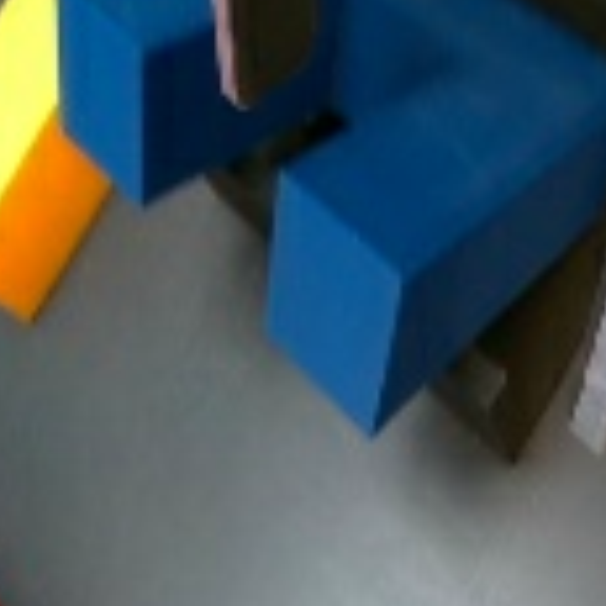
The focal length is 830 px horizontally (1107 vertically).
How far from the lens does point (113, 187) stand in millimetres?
290

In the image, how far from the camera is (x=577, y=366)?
22.1cm

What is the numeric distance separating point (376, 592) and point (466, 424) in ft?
0.140

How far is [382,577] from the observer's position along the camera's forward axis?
0.223 metres

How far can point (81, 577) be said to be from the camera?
254mm

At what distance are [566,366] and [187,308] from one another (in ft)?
0.390

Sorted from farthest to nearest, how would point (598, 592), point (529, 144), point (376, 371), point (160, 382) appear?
point (160, 382)
point (598, 592)
point (529, 144)
point (376, 371)

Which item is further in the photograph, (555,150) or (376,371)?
(555,150)

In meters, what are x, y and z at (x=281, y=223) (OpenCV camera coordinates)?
(-0.004, -0.011, 0.159)

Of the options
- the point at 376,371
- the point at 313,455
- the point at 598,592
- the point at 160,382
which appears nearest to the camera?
the point at 376,371

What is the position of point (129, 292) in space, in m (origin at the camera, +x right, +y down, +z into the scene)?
(-0.056, -0.002, 0.276)

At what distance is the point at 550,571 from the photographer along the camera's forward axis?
8.21 inches

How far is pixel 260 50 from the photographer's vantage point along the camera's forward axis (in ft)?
0.556

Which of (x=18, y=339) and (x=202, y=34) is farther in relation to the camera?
(x=18, y=339)

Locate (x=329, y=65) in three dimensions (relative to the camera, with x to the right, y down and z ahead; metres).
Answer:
(0.007, -0.047, 0.224)

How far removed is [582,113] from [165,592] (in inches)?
6.03

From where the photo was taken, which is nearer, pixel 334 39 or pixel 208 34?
pixel 208 34

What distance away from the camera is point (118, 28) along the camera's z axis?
0.585 ft

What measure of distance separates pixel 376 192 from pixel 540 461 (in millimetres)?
92

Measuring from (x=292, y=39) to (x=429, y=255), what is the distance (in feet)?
0.162

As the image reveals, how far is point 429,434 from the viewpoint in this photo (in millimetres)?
229

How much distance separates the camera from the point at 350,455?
23.6cm

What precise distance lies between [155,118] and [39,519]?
12.5cm
